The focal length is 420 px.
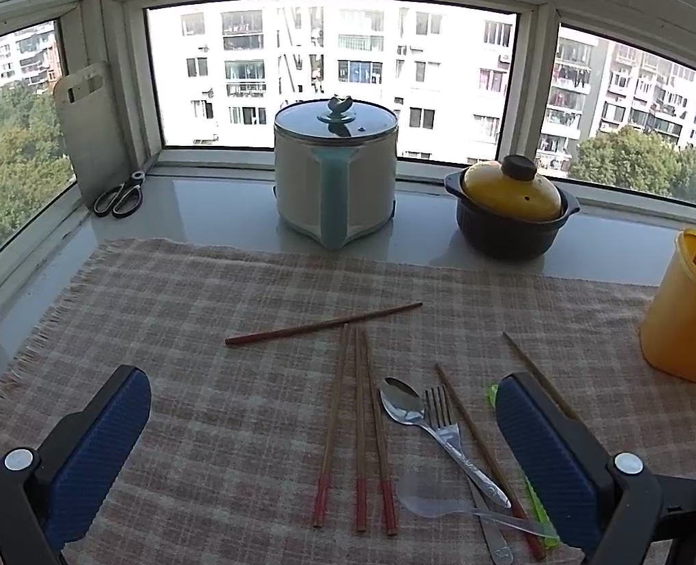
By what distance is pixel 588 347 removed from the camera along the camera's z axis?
452 mm

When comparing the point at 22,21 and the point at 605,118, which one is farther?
the point at 605,118

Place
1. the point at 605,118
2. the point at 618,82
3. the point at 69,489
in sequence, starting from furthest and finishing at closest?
the point at 605,118
the point at 618,82
the point at 69,489

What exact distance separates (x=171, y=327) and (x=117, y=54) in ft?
1.67

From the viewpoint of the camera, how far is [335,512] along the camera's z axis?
0.31 meters

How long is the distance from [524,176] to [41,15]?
769mm

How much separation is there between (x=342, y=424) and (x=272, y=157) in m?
0.56

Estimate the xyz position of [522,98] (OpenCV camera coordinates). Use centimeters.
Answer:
(30.3, -30.7, 62.5)

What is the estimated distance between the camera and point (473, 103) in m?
0.68

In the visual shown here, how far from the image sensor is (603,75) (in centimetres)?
58.7

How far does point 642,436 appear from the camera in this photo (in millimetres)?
350

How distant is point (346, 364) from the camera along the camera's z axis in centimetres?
42.8

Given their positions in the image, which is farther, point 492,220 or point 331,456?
point 492,220

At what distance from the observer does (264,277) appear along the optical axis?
0.52m

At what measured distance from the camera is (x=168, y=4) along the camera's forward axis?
0.58 m

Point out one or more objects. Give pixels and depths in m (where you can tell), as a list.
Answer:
- green strip [537,507]
- checked cloth [194,368]: 0.409 m
- darker chopstick [323,324]: 0.464 m
- clear plastic spoon [426,494]
- metal spoon [402,402]: 0.393 m

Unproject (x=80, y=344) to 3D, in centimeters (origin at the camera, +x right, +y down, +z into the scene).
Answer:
(-30.6, 7.7, 41.1)

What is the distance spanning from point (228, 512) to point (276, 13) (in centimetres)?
73.3
